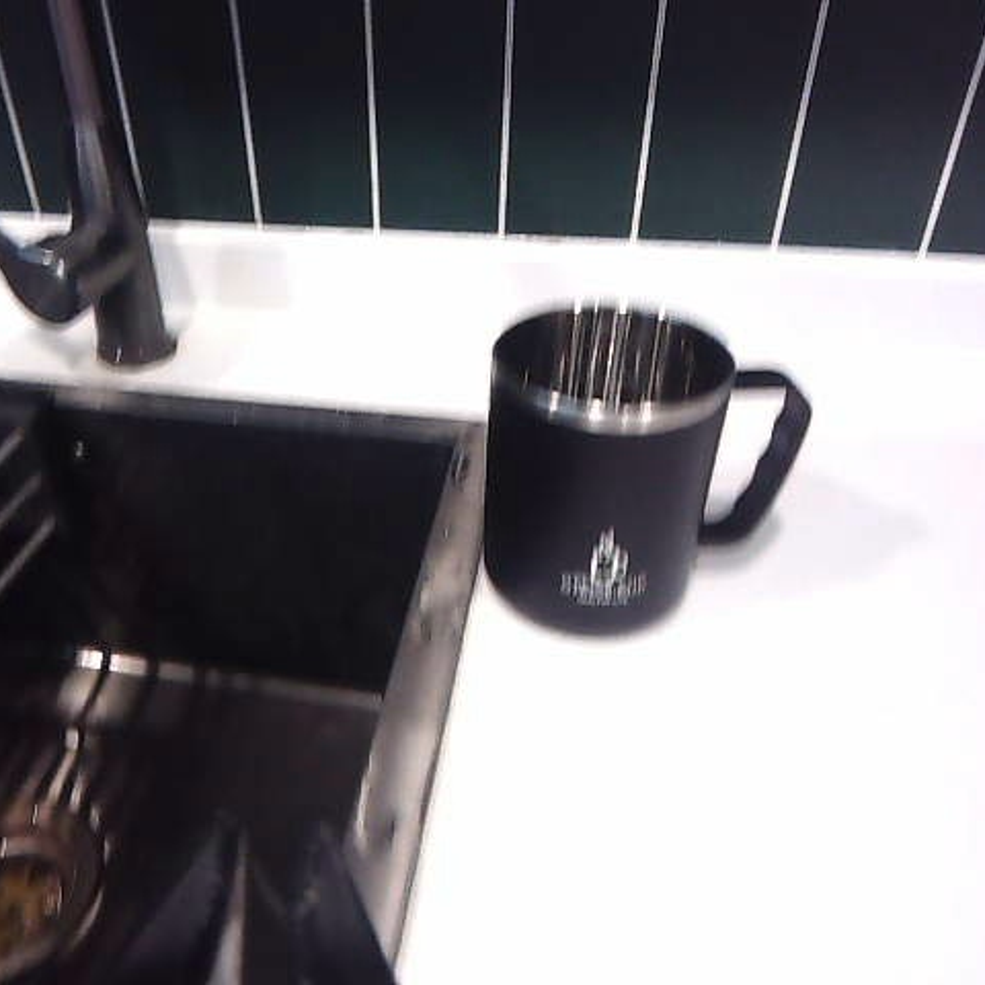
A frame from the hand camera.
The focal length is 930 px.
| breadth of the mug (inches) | 4.5 |
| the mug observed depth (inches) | 14.5 |
